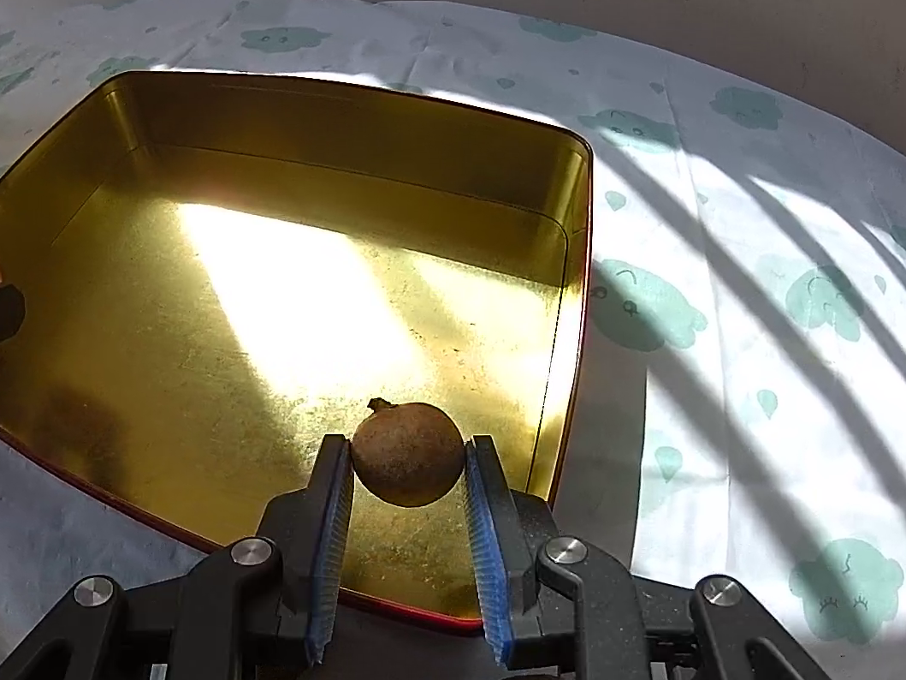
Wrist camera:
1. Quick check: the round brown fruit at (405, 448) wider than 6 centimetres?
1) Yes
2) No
2
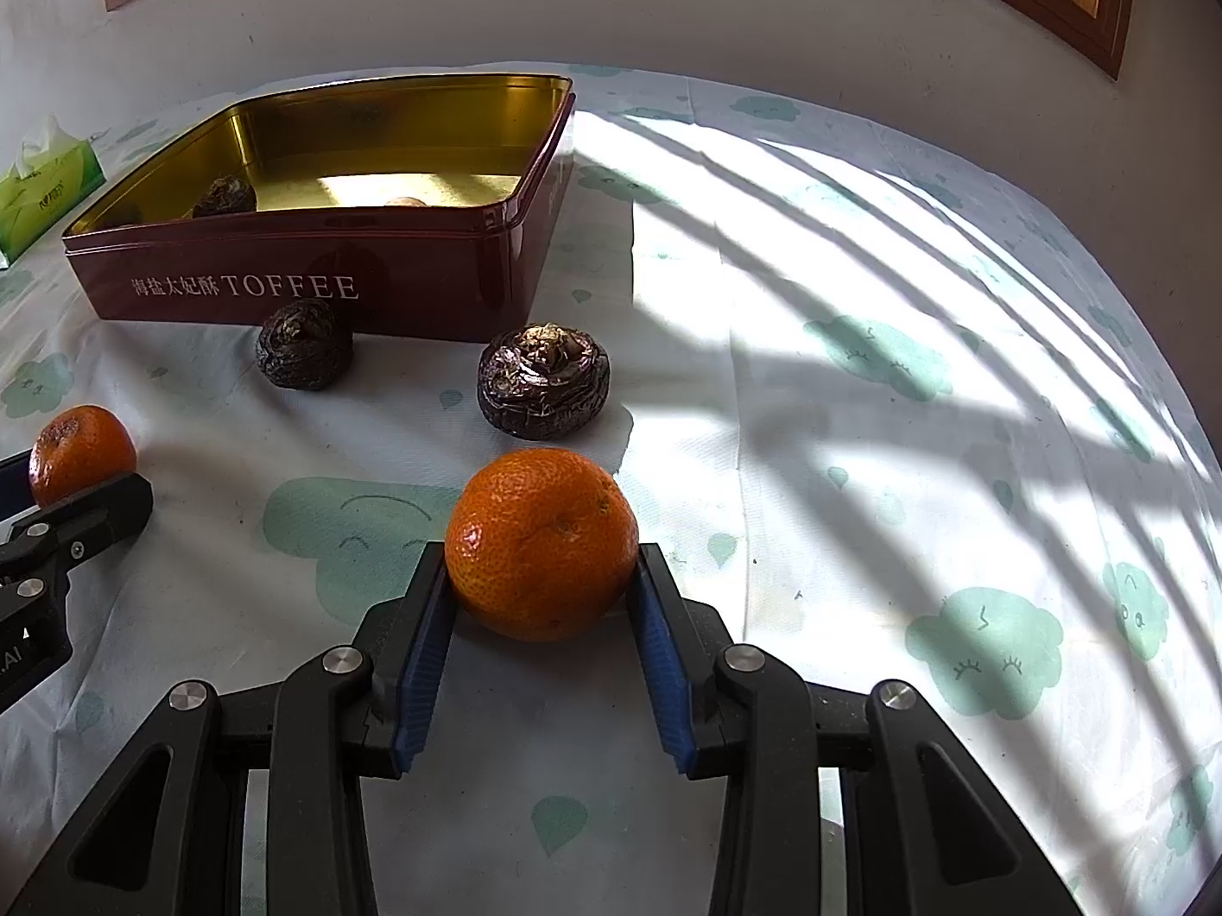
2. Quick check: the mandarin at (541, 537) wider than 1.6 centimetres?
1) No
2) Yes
2
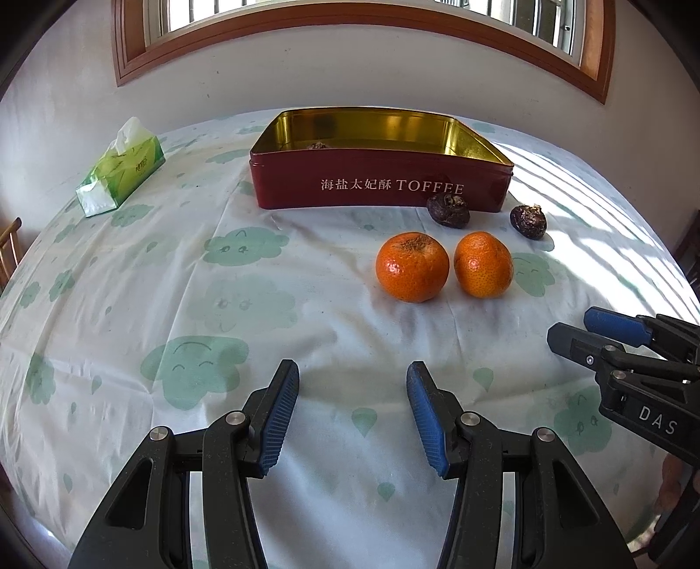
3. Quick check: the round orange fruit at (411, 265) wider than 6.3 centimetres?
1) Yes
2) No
2
